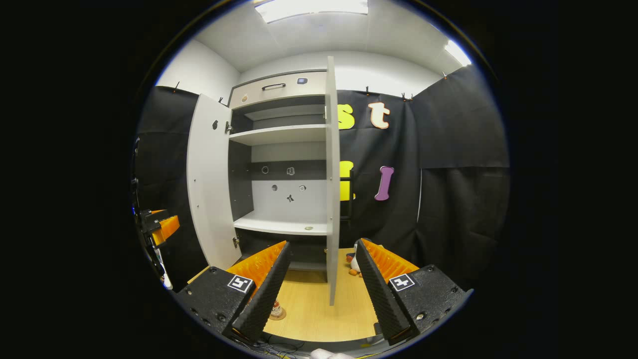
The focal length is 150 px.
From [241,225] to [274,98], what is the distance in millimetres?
717

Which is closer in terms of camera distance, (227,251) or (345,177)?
(227,251)

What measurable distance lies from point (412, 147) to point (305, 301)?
1416 mm

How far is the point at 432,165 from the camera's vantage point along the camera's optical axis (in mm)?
916

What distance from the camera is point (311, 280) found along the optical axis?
64.5 centimetres

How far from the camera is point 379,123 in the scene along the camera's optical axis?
1.02 metres

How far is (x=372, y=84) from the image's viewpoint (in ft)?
3.12

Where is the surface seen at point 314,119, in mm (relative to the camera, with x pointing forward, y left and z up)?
(795, 30, 478)

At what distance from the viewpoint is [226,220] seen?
0.63 metres

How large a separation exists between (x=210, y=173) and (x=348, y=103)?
3.667 ft

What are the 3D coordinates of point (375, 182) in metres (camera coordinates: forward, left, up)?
(1.096, -0.427, 0.075)

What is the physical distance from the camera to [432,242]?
880 millimetres

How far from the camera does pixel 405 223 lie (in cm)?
113.4

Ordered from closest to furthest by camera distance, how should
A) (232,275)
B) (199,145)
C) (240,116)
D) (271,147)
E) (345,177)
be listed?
1. (232,275)
2. (199,145)
3. (240,116)
4. (271,147)
5. (345,177)

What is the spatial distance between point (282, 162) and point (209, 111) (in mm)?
561

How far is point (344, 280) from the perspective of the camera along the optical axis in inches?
24.81

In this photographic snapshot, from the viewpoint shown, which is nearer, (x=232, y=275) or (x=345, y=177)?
(x=232, y=275)
